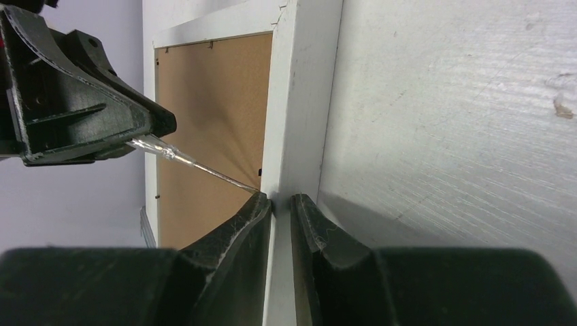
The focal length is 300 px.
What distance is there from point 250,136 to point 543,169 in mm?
140

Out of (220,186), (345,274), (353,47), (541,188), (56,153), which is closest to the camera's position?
(345,274)

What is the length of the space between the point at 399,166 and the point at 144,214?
2.562ft

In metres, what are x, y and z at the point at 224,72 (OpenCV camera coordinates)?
(-0.043, -0.064, 0.209)

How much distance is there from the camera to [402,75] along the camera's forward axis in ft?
0.365

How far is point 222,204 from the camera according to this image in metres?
0.231

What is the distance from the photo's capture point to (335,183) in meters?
0.147

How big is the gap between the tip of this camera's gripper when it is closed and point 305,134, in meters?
0.035

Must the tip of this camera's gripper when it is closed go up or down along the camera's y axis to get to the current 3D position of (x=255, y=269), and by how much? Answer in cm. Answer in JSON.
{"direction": "down", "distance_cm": 1.8}

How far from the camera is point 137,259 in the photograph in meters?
0.032

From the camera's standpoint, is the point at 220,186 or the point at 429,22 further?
the point at 220,186

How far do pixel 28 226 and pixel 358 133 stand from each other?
32.64 inches

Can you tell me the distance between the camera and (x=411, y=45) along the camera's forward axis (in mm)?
107

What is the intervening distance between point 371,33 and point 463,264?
112mm

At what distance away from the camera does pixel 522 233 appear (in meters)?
0.083

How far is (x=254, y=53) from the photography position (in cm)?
17.0

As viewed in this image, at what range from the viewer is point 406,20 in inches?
4.26

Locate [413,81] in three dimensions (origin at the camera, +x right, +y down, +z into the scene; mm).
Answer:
(47, -30, 108)

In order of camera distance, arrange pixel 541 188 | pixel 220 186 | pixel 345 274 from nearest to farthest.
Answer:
1. pixel 345 274
2. pixel 541 188
3. pixel 220 186

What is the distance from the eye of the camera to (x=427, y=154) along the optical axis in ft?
0.345

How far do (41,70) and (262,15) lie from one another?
15.7 cm

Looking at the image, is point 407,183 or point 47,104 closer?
point 407,183

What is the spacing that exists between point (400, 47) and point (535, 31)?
42 mm

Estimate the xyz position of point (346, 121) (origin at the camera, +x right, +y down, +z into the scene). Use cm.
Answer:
(2.8, -1.9, 13.8)

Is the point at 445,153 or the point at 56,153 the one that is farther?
the point at 56,153

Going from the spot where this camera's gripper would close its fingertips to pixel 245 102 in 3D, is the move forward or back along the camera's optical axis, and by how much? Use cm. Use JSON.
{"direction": "forward", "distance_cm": 3.6}

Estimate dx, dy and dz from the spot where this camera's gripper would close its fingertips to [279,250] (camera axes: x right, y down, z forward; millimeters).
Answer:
(-1, 28, 6)
